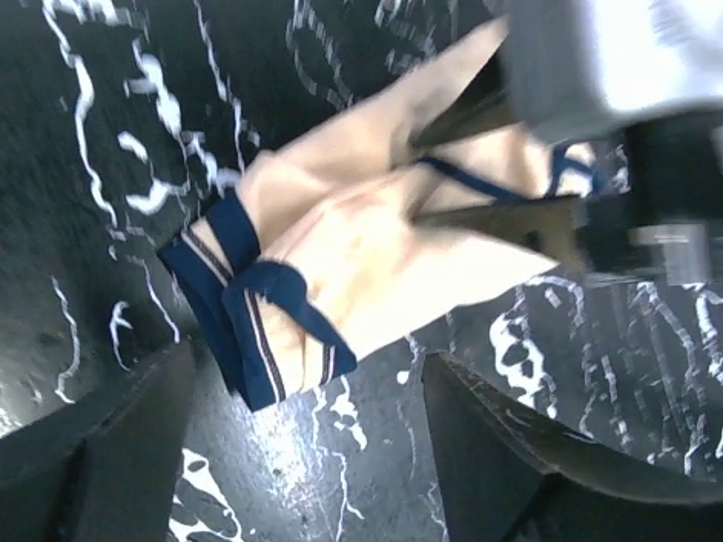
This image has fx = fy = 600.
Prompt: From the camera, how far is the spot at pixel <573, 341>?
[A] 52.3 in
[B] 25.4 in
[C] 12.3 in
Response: C

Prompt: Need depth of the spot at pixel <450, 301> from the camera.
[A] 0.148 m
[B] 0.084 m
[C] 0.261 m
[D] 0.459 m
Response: C

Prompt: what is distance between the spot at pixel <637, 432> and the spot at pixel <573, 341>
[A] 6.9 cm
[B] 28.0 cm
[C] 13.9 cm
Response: A

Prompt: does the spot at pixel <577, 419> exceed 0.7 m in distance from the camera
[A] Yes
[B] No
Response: B

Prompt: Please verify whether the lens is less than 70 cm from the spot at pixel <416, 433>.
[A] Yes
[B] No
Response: A

